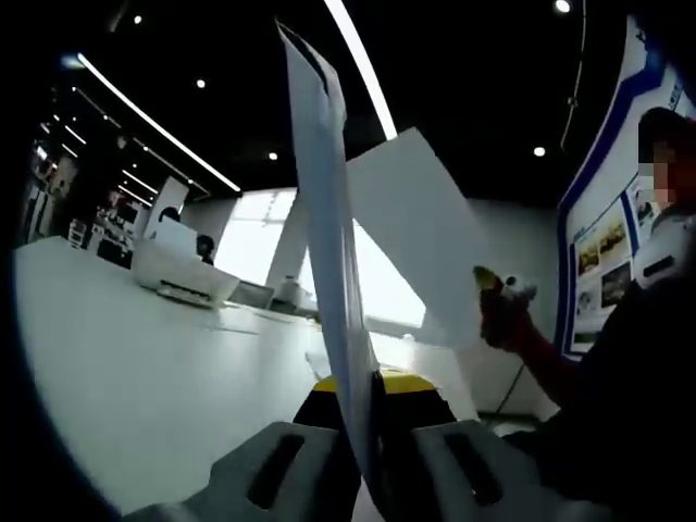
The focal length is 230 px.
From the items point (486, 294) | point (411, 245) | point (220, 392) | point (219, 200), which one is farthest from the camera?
point (219, 200)

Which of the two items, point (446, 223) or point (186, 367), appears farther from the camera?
point (446, 223)

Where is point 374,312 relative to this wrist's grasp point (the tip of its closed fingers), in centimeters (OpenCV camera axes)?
(8.9, 53.4, 247.0)

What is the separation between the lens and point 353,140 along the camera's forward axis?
8.796ft

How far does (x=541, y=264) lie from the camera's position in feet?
6.78

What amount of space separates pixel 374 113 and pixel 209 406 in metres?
2.76

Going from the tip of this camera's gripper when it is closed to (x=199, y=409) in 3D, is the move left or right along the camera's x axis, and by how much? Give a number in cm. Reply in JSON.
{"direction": "left", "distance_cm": 14.8}

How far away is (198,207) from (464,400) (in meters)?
6.98

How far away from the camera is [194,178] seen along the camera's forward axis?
3937 millimetres

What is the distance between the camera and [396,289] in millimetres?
2601

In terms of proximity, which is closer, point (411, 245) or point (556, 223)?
point (411, 245)

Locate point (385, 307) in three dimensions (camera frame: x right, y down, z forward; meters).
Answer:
(0.208, 0.516, 2.569)

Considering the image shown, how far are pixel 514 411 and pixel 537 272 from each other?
1.55 metres

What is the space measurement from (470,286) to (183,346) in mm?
475

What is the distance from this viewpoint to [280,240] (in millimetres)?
3454

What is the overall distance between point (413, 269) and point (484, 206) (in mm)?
2723

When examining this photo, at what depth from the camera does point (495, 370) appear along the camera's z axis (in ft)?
6.23

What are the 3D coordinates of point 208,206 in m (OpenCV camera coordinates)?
(-4.120, -1.442, 4.780)

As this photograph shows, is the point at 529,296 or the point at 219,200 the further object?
the point at 219,200

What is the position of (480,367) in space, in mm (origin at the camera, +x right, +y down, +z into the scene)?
(1157, 1078, 1969)

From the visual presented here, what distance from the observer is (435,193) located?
1.070 feet

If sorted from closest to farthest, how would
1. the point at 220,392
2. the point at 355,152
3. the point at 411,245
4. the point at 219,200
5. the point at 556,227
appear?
the point at 220,392 → the point at 411,245 → the point at 556,227 → the point at 355,152 → the point at 219,200

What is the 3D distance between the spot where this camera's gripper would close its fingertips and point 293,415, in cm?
15.8

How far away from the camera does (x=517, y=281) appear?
0.40 m

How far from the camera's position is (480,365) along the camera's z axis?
77.68 inches

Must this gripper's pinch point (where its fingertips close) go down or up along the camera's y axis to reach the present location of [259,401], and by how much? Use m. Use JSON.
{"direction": "down", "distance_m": 0.107}

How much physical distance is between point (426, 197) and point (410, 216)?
0.04 m
